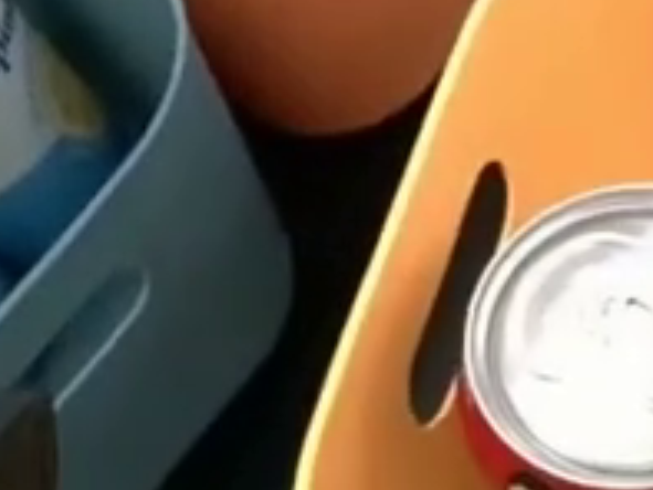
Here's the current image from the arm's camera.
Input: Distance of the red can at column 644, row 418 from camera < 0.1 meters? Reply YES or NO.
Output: NO
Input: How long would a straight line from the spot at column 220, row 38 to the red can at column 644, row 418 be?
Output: Best guess: 0.20 meters.
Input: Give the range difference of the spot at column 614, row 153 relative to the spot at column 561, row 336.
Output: The spot at column 614, row 153 is farther by 0.09 meters.
